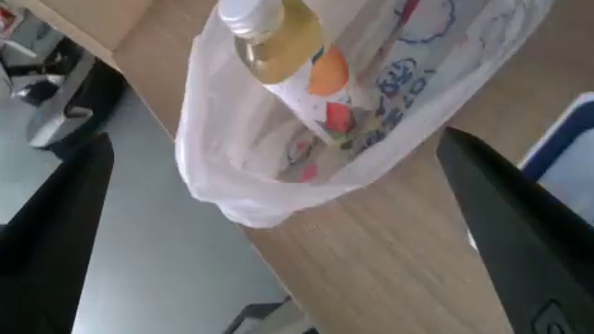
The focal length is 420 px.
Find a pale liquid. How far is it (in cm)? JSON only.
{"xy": [273, 53], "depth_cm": 27.9}
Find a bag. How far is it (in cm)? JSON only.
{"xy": [432, 6], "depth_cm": 37.7}
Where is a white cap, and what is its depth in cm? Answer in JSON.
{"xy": [250, 6], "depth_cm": 25.3}
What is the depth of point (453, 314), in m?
0.292
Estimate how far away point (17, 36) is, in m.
2.647
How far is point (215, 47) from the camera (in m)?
0.321
